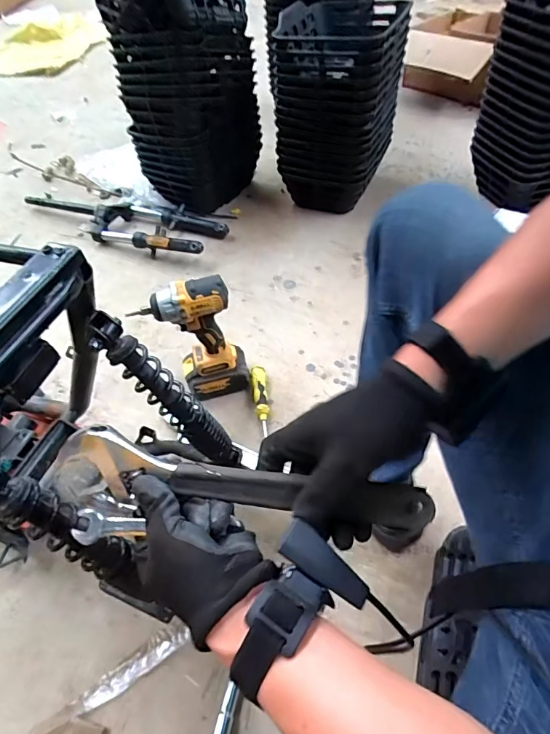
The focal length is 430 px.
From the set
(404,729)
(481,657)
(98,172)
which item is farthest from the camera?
(98,172)

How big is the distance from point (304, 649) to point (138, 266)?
108.8 cm

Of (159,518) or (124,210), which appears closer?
(159,518)

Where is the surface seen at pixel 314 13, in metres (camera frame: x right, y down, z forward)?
(0.107, -0.955, 1.164)

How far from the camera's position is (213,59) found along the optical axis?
3.529 feet

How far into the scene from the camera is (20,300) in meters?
0.359

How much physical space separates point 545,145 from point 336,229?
0.539 meters

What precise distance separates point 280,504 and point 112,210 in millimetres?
1197

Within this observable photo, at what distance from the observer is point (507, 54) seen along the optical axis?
1037mm

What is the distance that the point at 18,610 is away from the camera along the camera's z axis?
65.5 cm

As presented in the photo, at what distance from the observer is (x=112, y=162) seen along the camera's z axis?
151.2 centimetres

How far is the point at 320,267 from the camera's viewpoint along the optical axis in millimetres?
1123

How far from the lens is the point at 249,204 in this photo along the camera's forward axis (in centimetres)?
134.8

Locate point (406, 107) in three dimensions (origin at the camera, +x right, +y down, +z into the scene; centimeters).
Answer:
(54.8, -108.3, 179.7)

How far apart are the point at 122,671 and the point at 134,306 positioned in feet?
2.561

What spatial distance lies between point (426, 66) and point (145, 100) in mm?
1204

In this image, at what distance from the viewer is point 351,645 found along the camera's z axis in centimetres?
26.2

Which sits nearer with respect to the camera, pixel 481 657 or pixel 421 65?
pixel 481 657

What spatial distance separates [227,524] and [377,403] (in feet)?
0.477

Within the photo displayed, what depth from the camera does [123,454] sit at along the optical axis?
342mm

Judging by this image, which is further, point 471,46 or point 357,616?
point 471,46

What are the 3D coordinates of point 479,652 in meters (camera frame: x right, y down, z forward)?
(0.168, 0.235, 0.355)

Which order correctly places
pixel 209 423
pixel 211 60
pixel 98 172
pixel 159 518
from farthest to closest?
pixel 98 172, pixel 211 60, pixel 209 423, pixel 159 518
